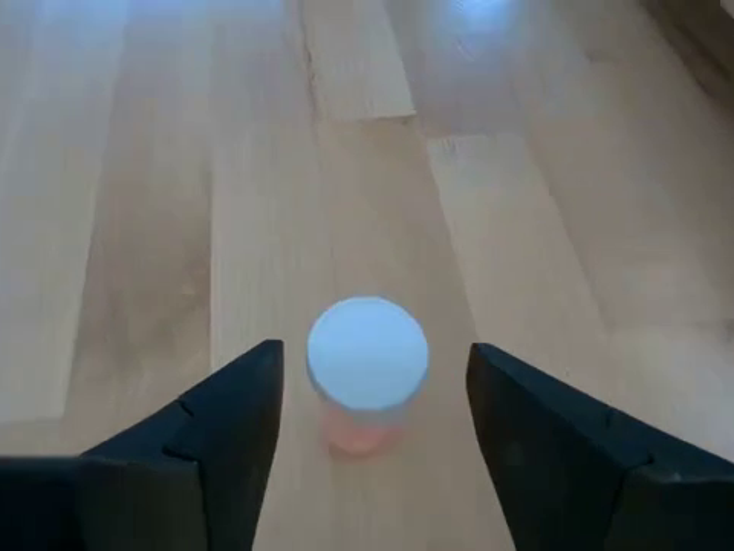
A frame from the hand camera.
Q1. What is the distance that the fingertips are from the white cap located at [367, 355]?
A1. The distance from the fingertips to the white cap located at [367, 355] is 0.8cm.

